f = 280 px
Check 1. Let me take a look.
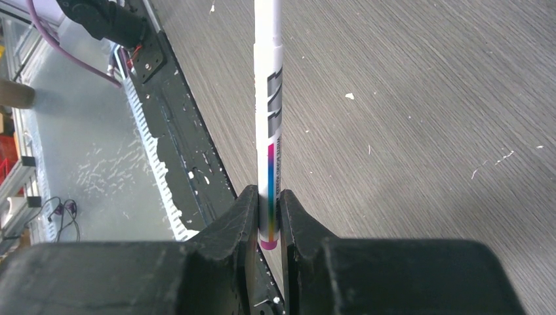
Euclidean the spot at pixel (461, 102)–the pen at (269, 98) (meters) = 0.242
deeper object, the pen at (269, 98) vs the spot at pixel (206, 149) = spot at pixel (206, 149)
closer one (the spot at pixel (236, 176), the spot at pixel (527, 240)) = spot at pixel (527, 240)
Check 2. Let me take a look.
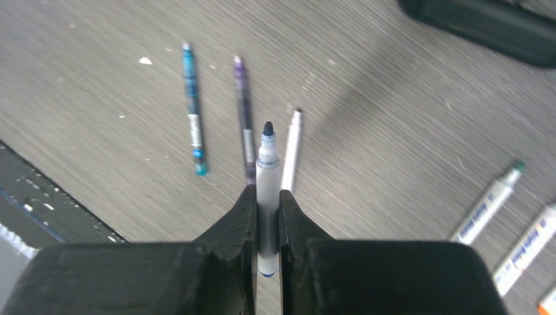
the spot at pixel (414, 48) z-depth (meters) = 0.212
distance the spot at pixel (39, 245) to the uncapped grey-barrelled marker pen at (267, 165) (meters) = 0.401
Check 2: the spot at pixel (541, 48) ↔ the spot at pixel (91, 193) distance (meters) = 0.421
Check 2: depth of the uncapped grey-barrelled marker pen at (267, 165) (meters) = 0.115
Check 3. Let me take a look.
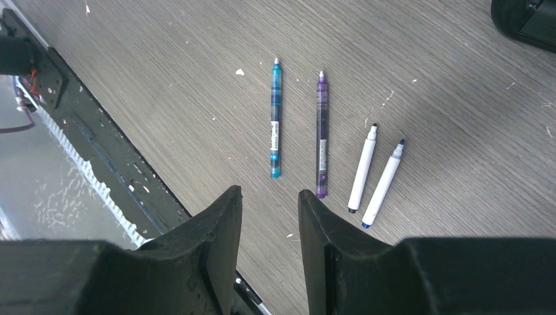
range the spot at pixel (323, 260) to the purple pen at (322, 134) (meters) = 0.206
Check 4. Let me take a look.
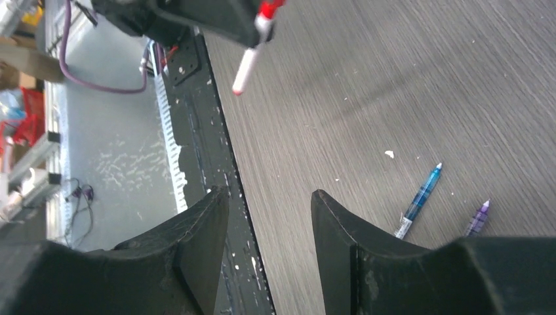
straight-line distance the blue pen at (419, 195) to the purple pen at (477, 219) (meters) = 0.049
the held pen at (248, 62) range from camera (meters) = 0.195
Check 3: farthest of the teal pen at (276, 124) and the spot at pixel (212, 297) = teal pen at (276, 124)
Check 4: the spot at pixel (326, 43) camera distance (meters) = 0.355
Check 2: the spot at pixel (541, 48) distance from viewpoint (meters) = 0.179
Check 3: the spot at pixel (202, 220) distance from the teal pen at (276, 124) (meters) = 0.199
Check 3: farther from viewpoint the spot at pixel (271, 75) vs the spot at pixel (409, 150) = spot at pixel (271, 75)
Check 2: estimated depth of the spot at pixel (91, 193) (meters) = 0.323
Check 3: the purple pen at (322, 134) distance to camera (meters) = 0.267
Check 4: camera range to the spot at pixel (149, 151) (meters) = 0.510
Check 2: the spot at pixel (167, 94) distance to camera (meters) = 0.268
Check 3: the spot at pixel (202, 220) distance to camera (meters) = 0.098
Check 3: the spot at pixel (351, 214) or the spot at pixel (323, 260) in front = spot at pixel (323, 260)
